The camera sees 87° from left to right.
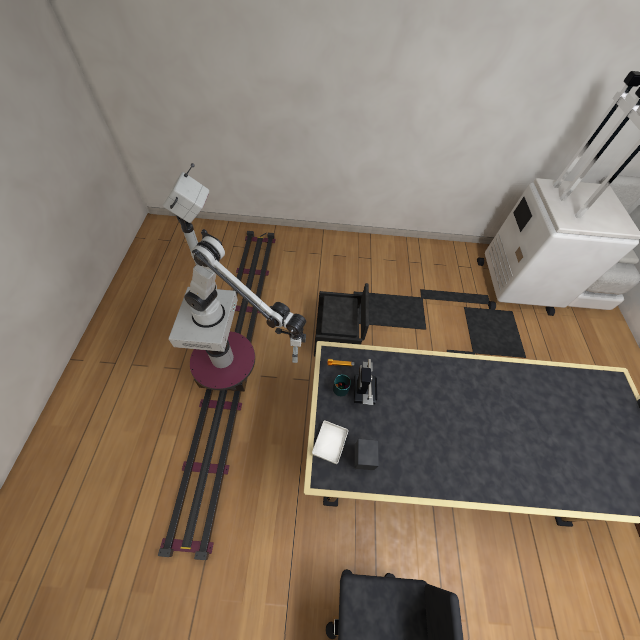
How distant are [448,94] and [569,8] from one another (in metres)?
0.77

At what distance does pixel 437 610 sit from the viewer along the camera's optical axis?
1437 mm

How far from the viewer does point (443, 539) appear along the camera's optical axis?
7.084ft

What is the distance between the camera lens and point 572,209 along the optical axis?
8.186 ft

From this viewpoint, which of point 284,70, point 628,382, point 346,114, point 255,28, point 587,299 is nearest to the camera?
point 628,382

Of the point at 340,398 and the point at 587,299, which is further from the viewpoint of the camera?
the point at 587,299

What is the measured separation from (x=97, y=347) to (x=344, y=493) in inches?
92.34

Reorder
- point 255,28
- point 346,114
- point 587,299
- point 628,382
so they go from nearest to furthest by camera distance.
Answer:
1. point 628,382
2. point 255,28
3. point 346,114
4. point 587,299

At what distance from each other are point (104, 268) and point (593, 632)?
4.34 m

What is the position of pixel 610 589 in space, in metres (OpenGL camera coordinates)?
(1.783, -1.654, -2.062)

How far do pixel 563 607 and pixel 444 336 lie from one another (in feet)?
6.20

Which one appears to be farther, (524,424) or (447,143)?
(447,143)

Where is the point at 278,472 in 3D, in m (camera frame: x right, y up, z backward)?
(-0.287, -1.055, -2.324)

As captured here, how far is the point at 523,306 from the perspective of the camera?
3.23 meters

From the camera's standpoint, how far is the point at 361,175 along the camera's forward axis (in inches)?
122.77

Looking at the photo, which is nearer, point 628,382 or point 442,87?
point 628,382

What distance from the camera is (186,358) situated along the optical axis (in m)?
2.76

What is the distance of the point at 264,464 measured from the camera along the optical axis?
7.702 feet

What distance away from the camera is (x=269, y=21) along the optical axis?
2.23 m

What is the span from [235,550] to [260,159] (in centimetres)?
304.7

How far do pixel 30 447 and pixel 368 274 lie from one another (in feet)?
9.87

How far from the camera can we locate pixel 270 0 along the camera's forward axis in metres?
2.15

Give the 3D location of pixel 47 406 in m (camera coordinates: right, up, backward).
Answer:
(-2.018, -0.641, -2.488)
